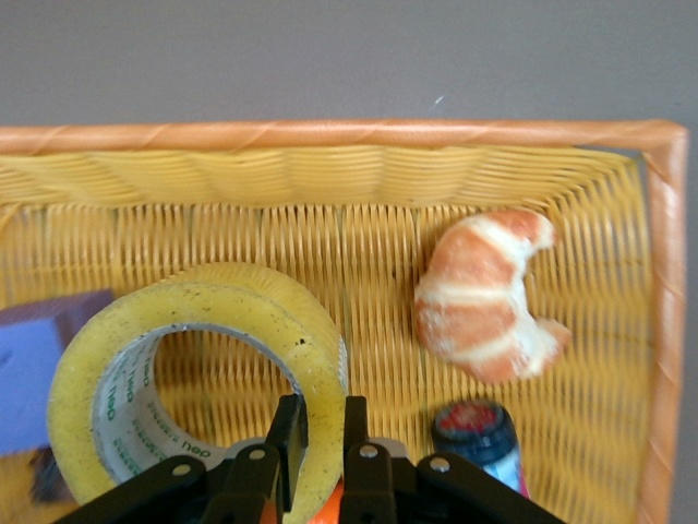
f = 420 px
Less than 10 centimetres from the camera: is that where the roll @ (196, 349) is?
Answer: no
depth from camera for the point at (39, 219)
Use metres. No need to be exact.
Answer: It's 0.24 metres away.
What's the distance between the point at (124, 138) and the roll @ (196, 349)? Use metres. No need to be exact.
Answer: I get 0.14 metres.
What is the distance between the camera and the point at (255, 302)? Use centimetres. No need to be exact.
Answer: Somewhere near 14 centimetres.
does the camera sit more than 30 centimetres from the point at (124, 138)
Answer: no
